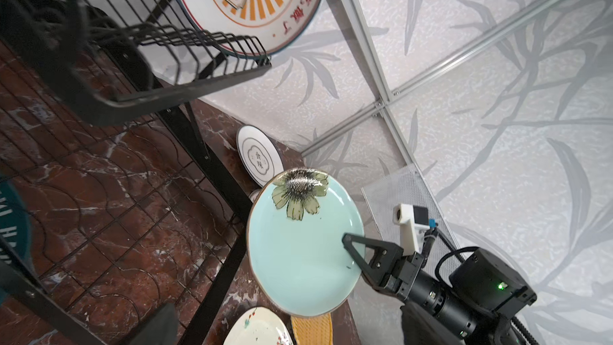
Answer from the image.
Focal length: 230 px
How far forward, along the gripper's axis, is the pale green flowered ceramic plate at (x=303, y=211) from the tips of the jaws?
9.2 in along the approach axis.
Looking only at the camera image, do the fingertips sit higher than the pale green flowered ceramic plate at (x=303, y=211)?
No.
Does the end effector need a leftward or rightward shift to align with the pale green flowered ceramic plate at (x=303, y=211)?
For the pale green flowered ceramic plate at (x=303, y=211), it's right.
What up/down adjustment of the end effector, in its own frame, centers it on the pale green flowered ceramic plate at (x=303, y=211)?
The TCP, moving up or down in the gripper frame to center on the pale green flowered ceramic plate at (x=303, y=211), needs to go 4.0 in down.
